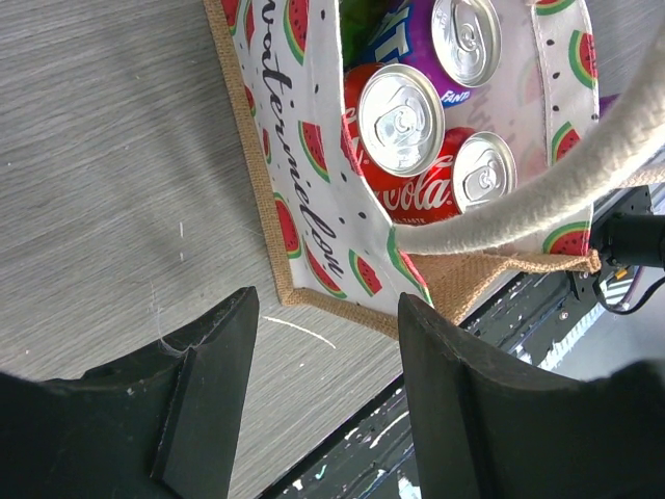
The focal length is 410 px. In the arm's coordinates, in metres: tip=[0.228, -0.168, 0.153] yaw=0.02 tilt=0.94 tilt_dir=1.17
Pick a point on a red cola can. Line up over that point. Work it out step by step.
Red cola can: pixel (396, 120)
Going straight down, the gripper lands at: (223, 265)
Error right in the picture: about 0.053 m
Error up in the picture: about 0.078 m
Picture right, in the arm's axes = (cos(yaw), sin(yaw)) = (cos(0.02), sin(0.02)) = (1.000, 0.020)
Picture up, in the arm's axes = (-sin(yaw), cos(yaw)) = (-0.020, 1.000)
Move = error right * picture right + error up * picture up = 0.053 * (1.000, 0.020) + 0.078 * (-0.020, 1.000) = (0.051, 0.079) m
Target = tip + move = (0.228, -0.168) + (0.051, 0.079) = (0.279, -0.089) m
Length of the move = sqrt(0.051^2 + 0.079^2) = 0.094 m
Lined up to begin with (within 0.02 m)? 0.094 >= 0.02, so no
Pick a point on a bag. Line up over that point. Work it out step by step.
Bag: pixel (338, 260)
Going straight down, the gripper lands at: (223, 265)
Error right in the picture: about 0.036 m
Error up in the picture: about 0.009 m
Picture right, in the arm's axes = (cos(yaw), sin(yaw)) = (cos(0.02), sin(0.02)) = (1.000, 0.020)
Picture up, in the arm's axes = (-sin(yaw), cos(yaw)) = (-0.020, 1.000)
Move = error right * picture right + error up * picture up = 0.036 * (1.000, 0.020) + 0.009 * (-0.020, 1.000) = (0.036, 0.010) m
Target = tip + move = (0.228, -0.168) + (0.036, 0.010) = (0.264, -0.158) m
Length of the move = sqrt(0.036^2 + 0.010^2) = 0.037 m
Lined up to begin with (within 0.02 m)? 0.037 >= 0.02, so no
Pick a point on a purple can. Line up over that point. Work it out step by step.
Purple can: pixel (449, 38)
Going straight down, the gripper lands at: (223, 265)
Error right in the picture: about 0.087 m
Error up in the picture: about 0.125 m
Picture right, in the arm's axes = (cos(yaw), sin(yaw)) = (cos(0.02), sin(0.02)) = (1.000, 0.020)
Picture up, in the arm's axes = (-sin(yaw), cos(yaw)) = (-0.020, 1.000)
Move = error right * picture right + error up * picture up = 0.087 * (1.000, 0.020) + 0.125 * (-0.020, 1.000) = (0.084, 0.127) m
Target = tip + move = (0.228, -0.168) + (0.084, 0.127) = (0.312, -0.041) m
Length of the move = sqrt(0.084^2 + 0.127^2) = 0.152 m
Lined up to begin with (within 0.02 m)? 0.152 >= 0.02, so no
